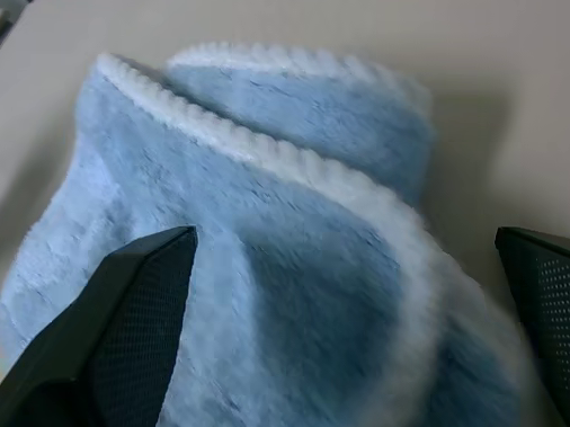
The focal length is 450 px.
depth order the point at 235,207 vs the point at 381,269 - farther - the point at 235,207
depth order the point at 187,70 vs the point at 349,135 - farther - the point at 187,70
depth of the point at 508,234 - 87 mm
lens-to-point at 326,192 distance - 86 mm
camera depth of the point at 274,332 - 99 mm
